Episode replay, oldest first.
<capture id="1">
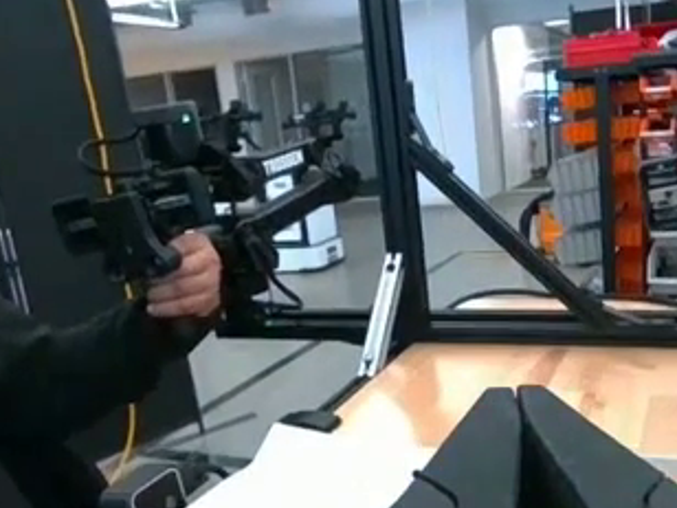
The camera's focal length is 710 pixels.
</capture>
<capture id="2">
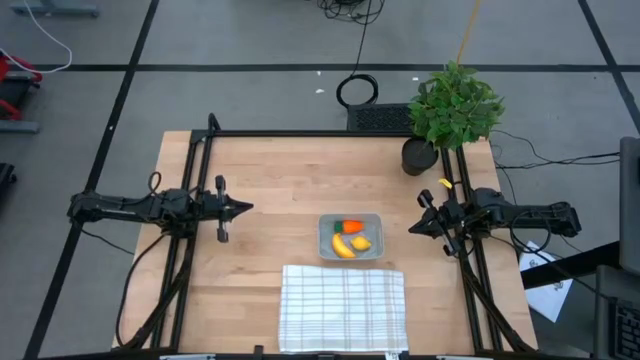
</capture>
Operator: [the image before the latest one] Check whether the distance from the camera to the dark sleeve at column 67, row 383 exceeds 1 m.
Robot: No.
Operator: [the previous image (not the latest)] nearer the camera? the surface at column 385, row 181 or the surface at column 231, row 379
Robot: The surface at column 385, row 181.
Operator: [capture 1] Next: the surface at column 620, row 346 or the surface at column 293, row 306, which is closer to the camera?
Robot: The surface at column 620, row 346.
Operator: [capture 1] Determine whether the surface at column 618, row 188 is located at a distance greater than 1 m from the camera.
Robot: Yes.
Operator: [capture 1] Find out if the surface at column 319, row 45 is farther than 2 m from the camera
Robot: Yes.
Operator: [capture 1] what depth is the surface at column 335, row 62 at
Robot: 4.8 m.
